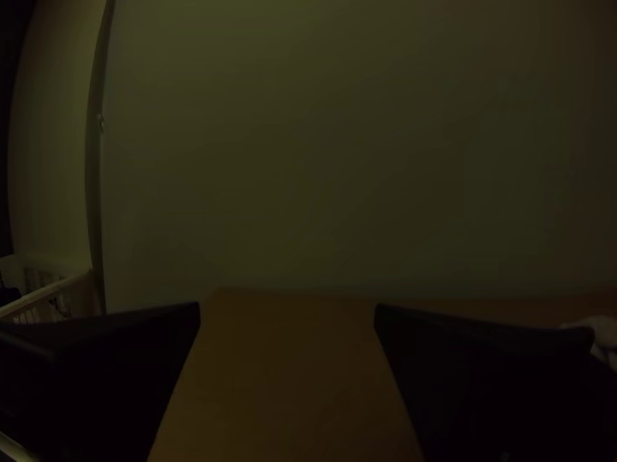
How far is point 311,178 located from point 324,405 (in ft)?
1.318

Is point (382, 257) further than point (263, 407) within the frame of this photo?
Yes

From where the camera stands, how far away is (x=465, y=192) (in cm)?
53.7

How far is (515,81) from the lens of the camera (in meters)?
0.478

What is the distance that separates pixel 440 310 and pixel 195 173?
1.798 ft

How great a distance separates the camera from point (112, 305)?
65.9cm

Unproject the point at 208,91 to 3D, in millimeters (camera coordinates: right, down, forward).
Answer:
(-200, -288, 536)

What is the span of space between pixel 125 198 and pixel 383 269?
0.596 metres

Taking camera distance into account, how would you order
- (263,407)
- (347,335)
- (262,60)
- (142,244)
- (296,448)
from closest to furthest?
(296,448), (263,407), (347,335), (262,60), (142,244)

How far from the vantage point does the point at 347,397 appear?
27.9 centimetres

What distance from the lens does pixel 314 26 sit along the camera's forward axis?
495mm

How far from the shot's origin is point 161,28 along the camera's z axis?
1.672 feet

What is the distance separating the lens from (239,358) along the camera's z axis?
34.3 centimetres

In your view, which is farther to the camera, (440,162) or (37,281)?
(37,281)

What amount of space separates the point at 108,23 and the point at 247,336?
2.775 feet

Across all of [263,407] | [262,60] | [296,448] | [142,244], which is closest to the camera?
[296,448]

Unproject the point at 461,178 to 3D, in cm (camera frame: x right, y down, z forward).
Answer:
(30.8, -10.6, 53.3)

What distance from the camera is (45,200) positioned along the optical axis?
62.2cm

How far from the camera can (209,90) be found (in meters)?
0.535

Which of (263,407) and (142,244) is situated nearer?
(263,407)

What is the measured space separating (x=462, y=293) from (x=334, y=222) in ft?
1.059

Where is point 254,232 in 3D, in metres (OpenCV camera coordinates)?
(-0.108, 0.003, 0.585)

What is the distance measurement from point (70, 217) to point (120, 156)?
259 millimetres
